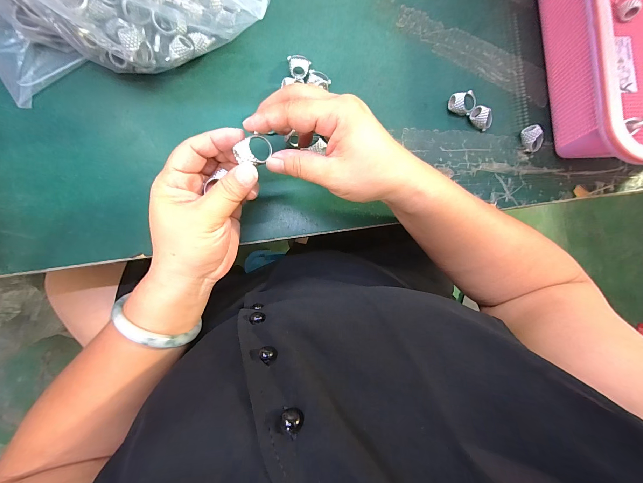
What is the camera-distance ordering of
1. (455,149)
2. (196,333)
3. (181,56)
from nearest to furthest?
(196,333) → (181,56) → (455,149)

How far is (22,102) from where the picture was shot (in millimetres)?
272

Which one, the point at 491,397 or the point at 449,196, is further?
the point at 449,196

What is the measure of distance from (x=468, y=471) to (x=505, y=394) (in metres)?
0.045

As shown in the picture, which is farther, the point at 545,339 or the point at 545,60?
the point at 545,60

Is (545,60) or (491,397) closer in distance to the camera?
(491,397)

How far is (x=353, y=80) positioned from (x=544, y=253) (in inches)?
10.16

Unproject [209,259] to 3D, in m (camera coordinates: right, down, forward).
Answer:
(-0.083, 0.014, 0.203)

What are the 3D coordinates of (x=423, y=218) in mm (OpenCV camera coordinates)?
(82, -19, 222)

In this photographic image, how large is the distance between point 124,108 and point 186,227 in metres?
0.192

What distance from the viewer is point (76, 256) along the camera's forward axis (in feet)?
0.880

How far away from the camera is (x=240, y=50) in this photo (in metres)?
0.297

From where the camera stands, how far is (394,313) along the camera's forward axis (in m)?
0.196

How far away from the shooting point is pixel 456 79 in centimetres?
31.4

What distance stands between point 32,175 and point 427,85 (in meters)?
0.424

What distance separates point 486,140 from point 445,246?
0.518ft

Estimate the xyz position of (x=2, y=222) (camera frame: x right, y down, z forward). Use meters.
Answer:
(-0.308, -0.018, 0.264)

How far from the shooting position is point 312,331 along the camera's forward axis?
188mm

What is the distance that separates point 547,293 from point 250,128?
279 mm

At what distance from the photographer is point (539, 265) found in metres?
0.242

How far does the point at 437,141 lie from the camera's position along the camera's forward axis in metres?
0.309

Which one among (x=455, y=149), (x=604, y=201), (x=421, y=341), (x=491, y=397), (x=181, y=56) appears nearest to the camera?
(x=491, y=397)

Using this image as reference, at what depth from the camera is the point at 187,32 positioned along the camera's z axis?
26.0cm
